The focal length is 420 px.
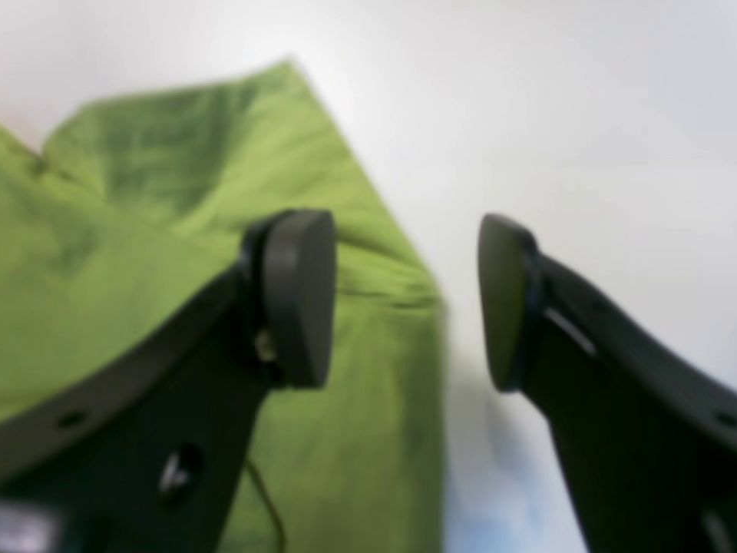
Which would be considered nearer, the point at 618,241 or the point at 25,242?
the point at 618,241

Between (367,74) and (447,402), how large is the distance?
0.144m

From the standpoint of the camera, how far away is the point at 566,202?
6.24 inches

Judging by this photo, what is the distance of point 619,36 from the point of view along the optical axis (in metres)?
0.160

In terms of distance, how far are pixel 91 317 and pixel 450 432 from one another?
172 mm

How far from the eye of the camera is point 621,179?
0.154 m

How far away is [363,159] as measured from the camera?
0.182 m

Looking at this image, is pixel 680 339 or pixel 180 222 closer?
pixel 680 339

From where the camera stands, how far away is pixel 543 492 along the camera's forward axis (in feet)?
0.496

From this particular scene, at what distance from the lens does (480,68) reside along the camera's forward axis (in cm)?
17.3

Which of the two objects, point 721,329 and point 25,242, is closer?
point 721,329

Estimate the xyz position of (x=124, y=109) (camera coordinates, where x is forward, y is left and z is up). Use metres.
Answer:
(0.208, 0.115, 0.079)

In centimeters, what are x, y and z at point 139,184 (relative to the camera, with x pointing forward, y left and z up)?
(20.3, 10.5, 4.2)

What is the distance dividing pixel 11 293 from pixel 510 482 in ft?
0.808

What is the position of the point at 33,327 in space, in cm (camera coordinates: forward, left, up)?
(21.5, 16.1, -2.5)

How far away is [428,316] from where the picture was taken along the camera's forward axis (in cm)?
16.6

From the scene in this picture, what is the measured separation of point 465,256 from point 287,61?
11.7 centimetres

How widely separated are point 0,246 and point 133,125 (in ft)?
0.305

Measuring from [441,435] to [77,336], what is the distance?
0.175m

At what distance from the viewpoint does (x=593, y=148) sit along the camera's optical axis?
15.8 centimetres

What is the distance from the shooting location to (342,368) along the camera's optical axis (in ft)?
0.565
